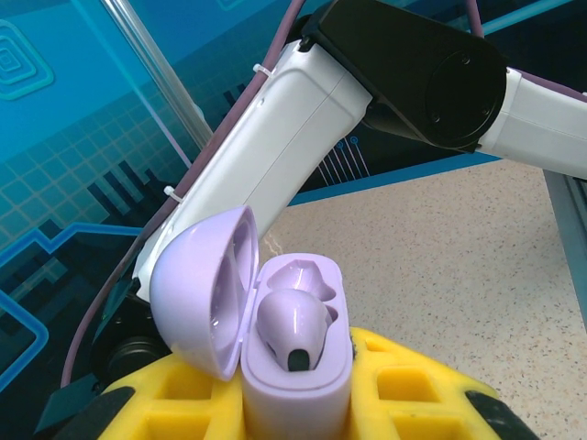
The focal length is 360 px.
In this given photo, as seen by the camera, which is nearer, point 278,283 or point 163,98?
point 278,283

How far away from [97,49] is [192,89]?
0.683 ft

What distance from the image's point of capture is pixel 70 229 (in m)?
0.64

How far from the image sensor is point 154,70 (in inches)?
32.34

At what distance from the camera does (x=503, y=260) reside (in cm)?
45.9

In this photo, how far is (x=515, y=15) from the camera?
55.5 centimetres

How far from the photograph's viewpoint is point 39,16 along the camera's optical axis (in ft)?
2.14

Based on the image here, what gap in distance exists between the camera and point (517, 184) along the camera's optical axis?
560 millimetres

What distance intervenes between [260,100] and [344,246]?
0.47 meters

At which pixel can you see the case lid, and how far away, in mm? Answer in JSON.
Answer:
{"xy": [206, 302], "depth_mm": 57}

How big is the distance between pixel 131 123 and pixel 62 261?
1.074 feet

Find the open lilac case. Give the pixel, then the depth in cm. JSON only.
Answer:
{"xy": [295, 385], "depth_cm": 5.6}

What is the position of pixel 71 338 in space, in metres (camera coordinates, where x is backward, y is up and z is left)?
(-0.608, -0.205, 0.383)

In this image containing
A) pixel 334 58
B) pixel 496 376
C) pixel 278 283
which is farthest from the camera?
pixel 496 376

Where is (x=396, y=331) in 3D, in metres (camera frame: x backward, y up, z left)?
(-0.451, -0.142, -0.131)

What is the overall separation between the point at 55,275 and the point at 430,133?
647 mm

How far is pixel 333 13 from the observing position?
0.17m

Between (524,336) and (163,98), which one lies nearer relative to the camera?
(524,336)

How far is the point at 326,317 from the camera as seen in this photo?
6.7cm
